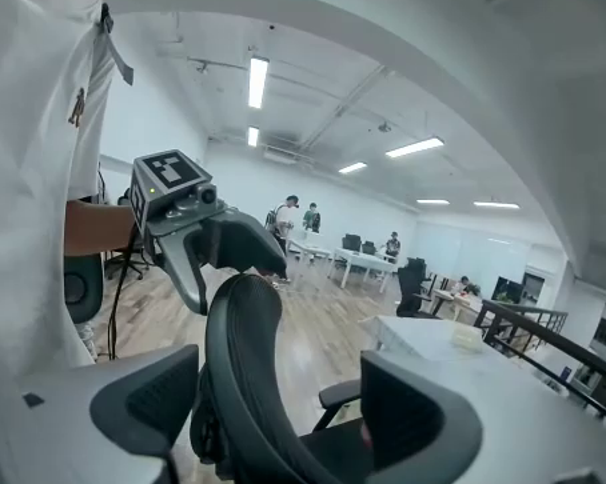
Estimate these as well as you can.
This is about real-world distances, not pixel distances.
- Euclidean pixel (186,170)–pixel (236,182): 6.18 metres
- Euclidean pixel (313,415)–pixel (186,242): 1.58 metres
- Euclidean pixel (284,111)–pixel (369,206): 4.07 metres
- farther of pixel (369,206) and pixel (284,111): pixel (369,206)
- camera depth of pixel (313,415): 1.15 metres
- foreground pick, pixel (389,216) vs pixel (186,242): pixel (186,242)
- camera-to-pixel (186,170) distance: 0.21 metres
